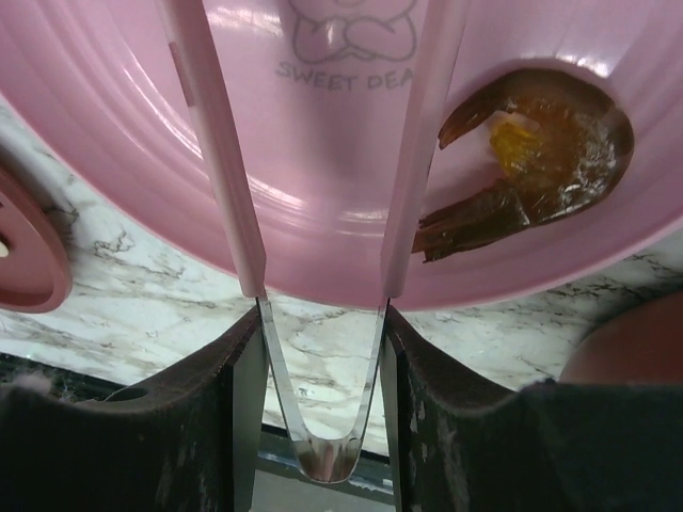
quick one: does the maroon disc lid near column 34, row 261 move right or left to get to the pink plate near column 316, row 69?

right

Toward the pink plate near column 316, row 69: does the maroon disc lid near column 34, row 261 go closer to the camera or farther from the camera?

closer

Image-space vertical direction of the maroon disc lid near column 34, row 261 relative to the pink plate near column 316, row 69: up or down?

down

